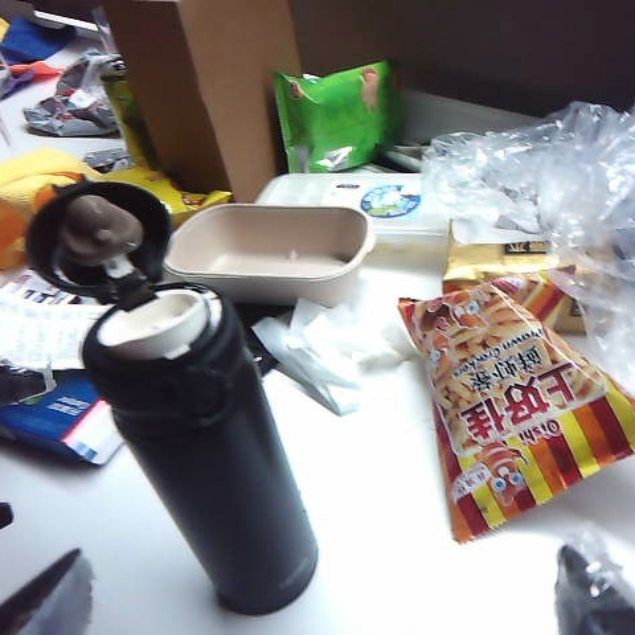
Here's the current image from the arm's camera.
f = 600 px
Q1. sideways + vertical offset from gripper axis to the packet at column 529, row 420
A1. right by 0.097 m; down by 0.169 m

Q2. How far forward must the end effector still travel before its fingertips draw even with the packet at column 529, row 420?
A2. 0.225 m

